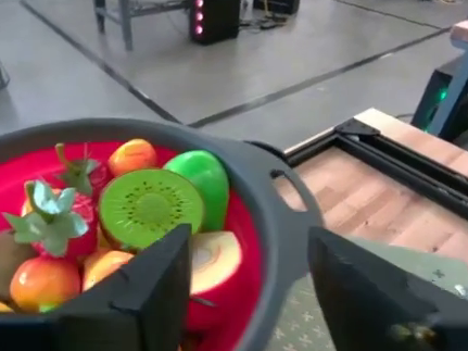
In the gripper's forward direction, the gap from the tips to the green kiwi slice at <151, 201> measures 0.064 metres.
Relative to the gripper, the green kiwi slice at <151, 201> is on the left.
